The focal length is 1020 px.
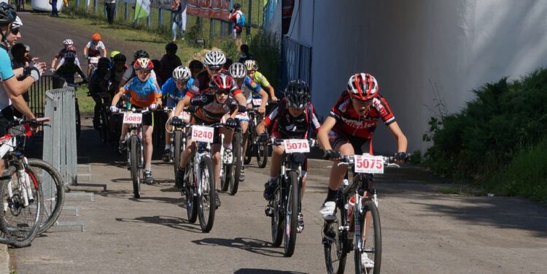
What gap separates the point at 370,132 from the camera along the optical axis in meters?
9.23

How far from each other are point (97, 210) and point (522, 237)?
16.0ft

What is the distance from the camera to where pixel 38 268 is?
843 cm

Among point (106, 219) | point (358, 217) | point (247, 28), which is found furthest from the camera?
point (247, 28)

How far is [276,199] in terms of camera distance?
974 cm

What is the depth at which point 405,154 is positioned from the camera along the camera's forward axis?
8.01 metres

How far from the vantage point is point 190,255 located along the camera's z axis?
9.34 metres

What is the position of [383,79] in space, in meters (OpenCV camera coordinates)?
(2.28, -1.19, 20.98)

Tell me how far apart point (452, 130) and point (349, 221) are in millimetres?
8663

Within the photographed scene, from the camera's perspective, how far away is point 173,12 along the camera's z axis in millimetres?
43000

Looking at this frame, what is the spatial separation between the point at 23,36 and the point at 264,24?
1070 cm

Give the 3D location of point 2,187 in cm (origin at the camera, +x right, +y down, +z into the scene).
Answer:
(-233, 43, 873)

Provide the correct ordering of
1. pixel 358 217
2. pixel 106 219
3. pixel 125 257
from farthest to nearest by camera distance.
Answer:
pixel 106 219
pixel 125 257
pixel 358 217

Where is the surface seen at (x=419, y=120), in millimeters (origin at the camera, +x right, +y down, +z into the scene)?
(2677, -309, 18688)

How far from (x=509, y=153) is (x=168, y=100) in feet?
17.7

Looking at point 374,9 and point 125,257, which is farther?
point 374,9

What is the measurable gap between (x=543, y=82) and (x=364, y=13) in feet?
24.6

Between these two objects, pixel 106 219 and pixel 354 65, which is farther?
pixel 354 65

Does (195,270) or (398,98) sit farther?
(398,98)

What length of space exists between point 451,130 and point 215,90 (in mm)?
5567

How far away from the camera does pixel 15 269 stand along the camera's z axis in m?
8.35

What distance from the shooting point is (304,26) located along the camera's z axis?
28719 millimetres

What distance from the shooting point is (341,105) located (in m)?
8.84
